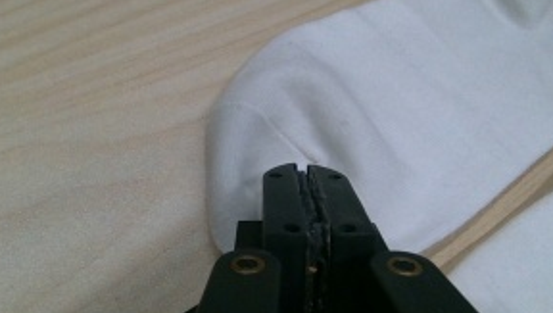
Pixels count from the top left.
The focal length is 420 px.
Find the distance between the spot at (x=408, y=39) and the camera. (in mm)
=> 153 millimetres
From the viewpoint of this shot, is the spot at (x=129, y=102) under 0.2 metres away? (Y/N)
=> Y
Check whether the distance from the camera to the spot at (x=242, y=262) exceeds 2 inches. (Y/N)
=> Y
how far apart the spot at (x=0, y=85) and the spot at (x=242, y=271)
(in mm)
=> 96 millimetres
